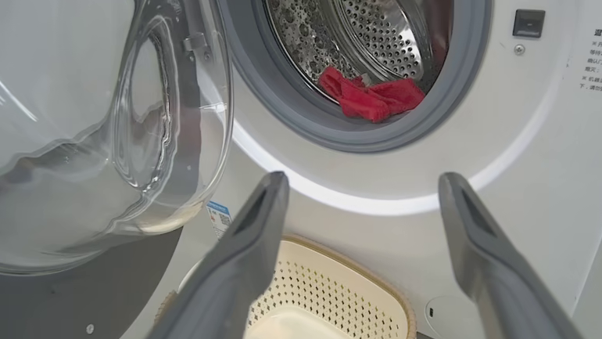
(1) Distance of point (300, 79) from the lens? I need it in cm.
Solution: Point (300, 79) sits about 51.2 cm away.
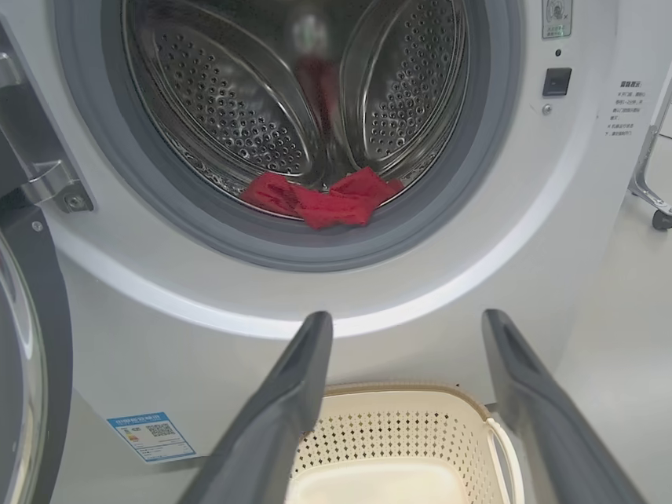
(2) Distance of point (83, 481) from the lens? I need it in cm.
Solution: Point (83, 481) sits about 51.8 cm away.
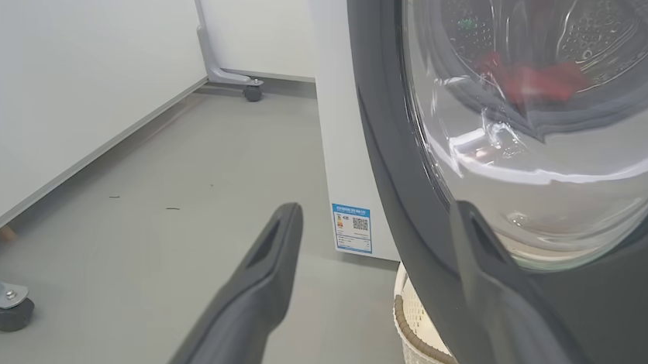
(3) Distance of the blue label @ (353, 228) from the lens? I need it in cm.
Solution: The blue label @ (353, 228) sits about 60.7 cm away.
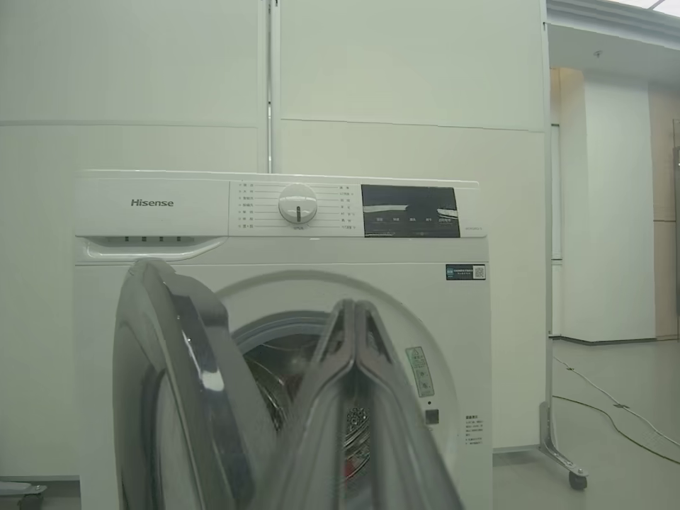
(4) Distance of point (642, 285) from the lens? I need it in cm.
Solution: Point (642, 285) sits about 275.7 cm away.
